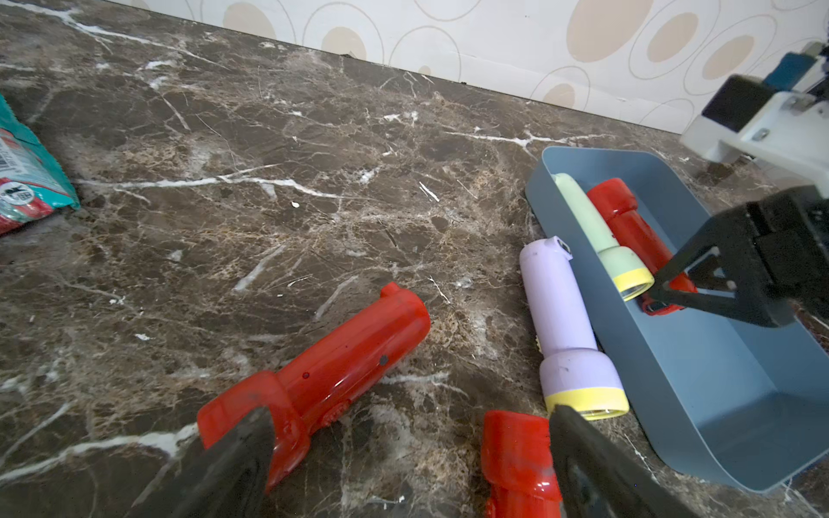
### If this photo were cropped to just its right half, would most of the lilac flashlight @ (580, 376) survive the crop?
Yes

### If x runs from the photo's left edge rightward, is the glossy red plastic cylinder flashlight @ (309, 393)'s x minus the lilac flashlight @ (580, 376)'s x positive?
No

